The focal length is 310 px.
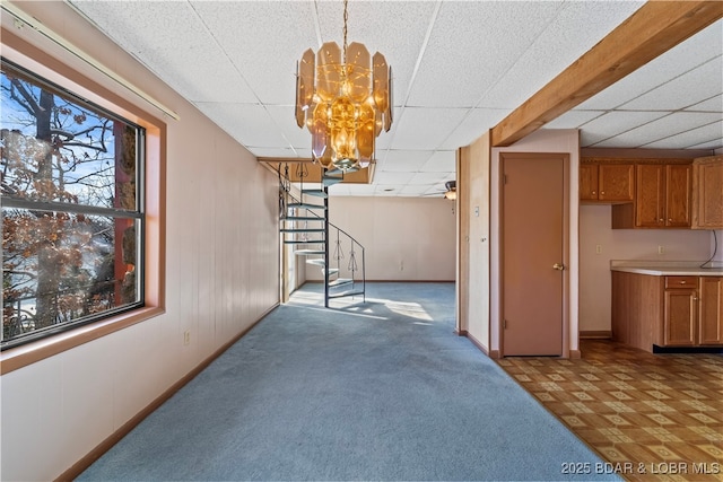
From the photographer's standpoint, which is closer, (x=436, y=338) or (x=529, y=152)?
(x=529, y=152)

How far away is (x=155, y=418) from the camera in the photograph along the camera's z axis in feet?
6.74

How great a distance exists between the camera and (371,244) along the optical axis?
27.7 ft

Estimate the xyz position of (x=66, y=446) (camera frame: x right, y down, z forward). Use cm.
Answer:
(-147, 102, 153)

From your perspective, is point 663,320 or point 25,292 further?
point 663,320

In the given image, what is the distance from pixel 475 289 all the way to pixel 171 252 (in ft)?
10.2

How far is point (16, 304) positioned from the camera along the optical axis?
1422 mm

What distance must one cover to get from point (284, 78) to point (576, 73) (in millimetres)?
1933

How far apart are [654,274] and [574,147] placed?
1.65 metres

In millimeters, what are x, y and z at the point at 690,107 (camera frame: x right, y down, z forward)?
(2729, -1105, 2551)

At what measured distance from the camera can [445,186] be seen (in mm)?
6707

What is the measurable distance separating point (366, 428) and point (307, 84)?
2048mm

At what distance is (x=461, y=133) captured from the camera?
330 centimetres

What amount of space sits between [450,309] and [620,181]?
296 centimetres

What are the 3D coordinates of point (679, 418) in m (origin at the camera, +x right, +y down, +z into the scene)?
(2.20, 1.22, 2.12)

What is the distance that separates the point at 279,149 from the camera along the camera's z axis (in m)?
3.96

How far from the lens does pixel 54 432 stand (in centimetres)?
147

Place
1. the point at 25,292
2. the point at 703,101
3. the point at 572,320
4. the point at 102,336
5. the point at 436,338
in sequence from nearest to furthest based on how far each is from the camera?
the point at 25,292 < the point at 102,336 < the point at 703,101 < the point at 572,320 < the point at 436,338

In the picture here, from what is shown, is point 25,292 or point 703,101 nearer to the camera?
point 25,292

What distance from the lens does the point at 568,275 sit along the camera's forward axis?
3.18 metres

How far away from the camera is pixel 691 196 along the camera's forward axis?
3.62 m

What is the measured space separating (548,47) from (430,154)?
2276 millimetres

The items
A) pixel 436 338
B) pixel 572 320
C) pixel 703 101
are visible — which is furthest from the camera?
pixel 436 338
